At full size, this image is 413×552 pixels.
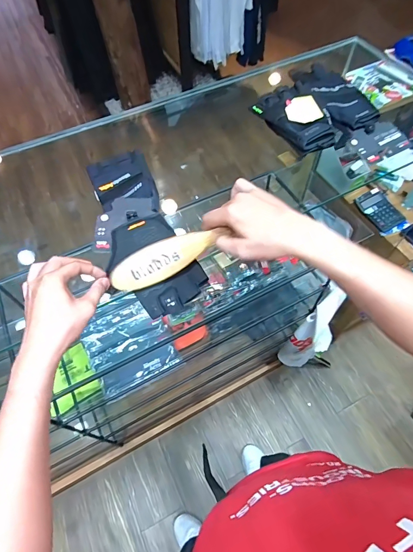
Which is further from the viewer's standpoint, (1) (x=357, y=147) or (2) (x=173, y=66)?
(2) (x=173, y=66)

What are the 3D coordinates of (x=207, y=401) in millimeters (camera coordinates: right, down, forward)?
(6, 552, 1474)

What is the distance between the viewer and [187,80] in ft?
7.911

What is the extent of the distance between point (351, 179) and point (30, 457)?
42.79 inches

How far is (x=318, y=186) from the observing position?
1.175 metres

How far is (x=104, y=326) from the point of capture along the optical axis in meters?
1.093

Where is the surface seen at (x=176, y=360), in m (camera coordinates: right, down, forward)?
(-0.096, 0.270, 1.068)

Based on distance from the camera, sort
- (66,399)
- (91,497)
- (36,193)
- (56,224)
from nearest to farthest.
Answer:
(66,399)
(91,497)
(56,224)
(36,193)

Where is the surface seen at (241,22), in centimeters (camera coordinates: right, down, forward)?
(22.1, -159.3, 210.8)

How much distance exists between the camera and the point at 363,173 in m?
1.060

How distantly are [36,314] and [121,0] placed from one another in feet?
7.216

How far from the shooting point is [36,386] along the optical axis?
0.354 meters

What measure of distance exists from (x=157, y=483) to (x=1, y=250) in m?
1.646

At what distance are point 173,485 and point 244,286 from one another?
34.72 inches

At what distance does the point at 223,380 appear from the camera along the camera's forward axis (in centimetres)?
150.5

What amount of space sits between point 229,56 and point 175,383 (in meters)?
2.137

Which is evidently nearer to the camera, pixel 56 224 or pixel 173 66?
pixel 56 224

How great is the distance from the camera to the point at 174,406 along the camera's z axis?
145.2 centimetres

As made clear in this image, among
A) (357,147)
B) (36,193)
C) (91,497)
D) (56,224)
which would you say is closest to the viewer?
(357,147)

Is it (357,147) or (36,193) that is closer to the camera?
(357,147)

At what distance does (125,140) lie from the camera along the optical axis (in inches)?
102.03

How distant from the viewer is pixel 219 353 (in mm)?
1510

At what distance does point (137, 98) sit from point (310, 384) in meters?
2.117
